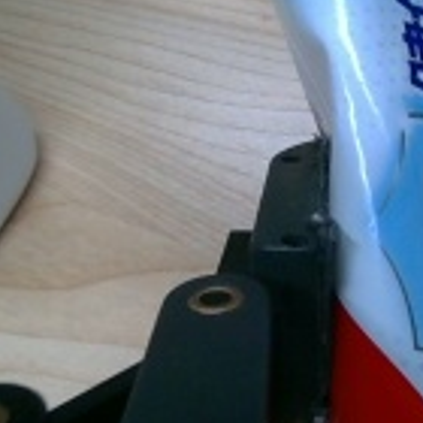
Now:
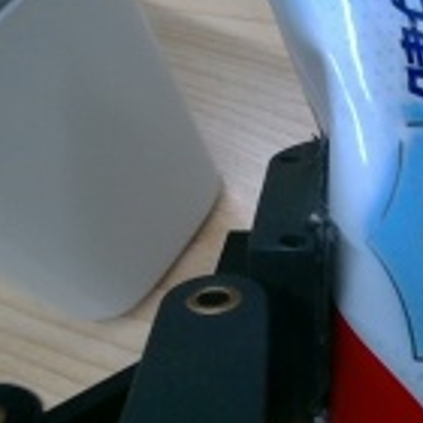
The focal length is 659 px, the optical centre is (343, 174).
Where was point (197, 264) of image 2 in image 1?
[19, 249]
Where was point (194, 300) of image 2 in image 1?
on the gripper
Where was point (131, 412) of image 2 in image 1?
on the gripper
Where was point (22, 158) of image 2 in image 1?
out of view
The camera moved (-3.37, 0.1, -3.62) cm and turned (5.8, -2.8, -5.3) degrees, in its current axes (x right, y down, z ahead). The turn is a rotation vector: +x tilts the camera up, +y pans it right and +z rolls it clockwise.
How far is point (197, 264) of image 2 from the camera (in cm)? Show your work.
Match in image 1: (19, 249)
Lens distortion: small
Without the rotation = (19, 249) rotated by (-5.8, 2.8, 5.3) degrees = (45, 286)
Disparity in x = 45 − 197 = -152 px
Pixels from centre = 45 − 343 = -298 px
Depth = (focal length × move right − pixels from centre × move ahead) / disparity = (659 × (-3.37) − (-298) × (-3.62)) / (-152) = (-2220.83 − 1078.76) / (-152) = -3299.59 / (-152) = 21.7 cm
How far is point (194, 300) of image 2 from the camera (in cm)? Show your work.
Match in image 1: it moves with the camera, so can't triangulate
Depth ≈ 7.3 cm
